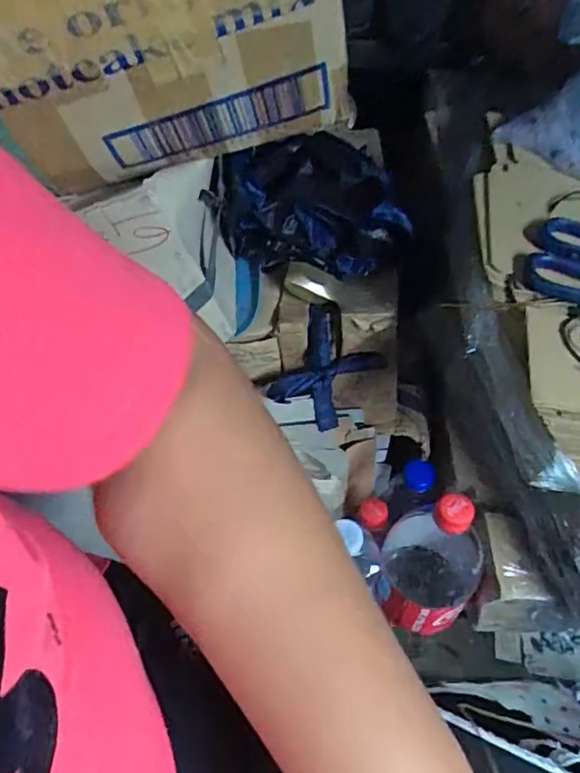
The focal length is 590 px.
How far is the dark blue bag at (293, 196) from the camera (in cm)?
53.3
